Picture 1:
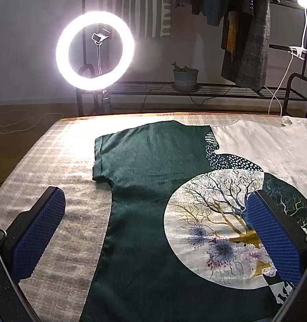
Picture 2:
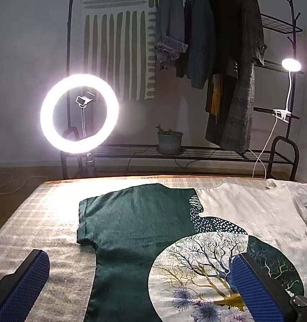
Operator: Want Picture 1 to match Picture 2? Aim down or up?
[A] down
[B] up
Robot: [B]
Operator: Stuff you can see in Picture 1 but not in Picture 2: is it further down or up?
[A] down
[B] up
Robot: [A]
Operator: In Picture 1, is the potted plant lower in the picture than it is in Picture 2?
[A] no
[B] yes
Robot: [A]
